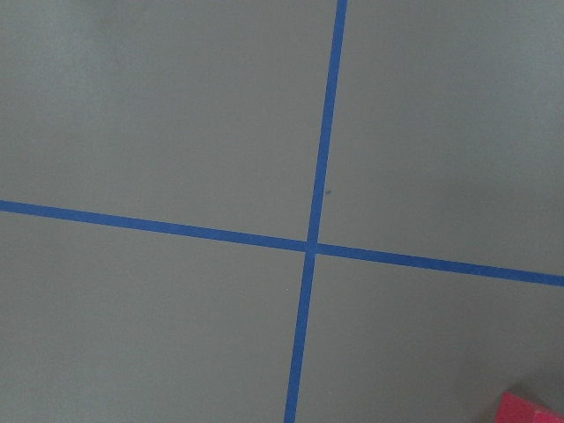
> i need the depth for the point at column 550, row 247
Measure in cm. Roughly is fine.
Depth: 39 centimetres.
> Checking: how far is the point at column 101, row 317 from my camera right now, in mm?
About 387 millimetres.
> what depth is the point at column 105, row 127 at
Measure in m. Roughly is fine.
0.40 metres, roughly.
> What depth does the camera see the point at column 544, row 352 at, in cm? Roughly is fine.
About 38 centimetres from the camera.
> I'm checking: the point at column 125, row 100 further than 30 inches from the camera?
Nope.
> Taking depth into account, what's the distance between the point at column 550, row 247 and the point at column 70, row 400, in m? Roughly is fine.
roughly 0.48 metres
